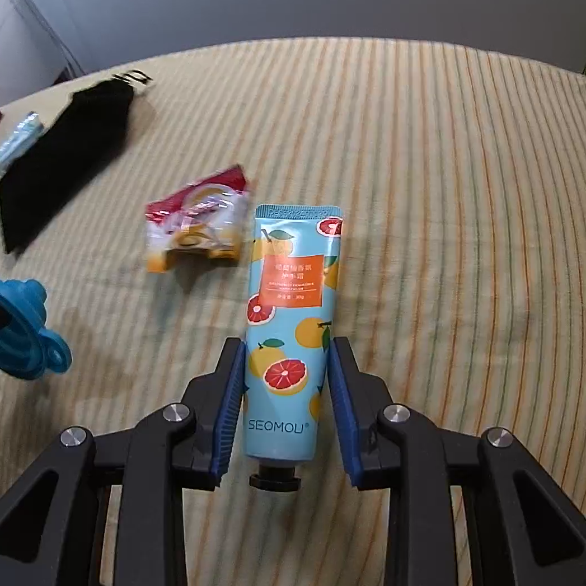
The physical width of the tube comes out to 3 cm.
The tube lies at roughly 13 cm from the camera.
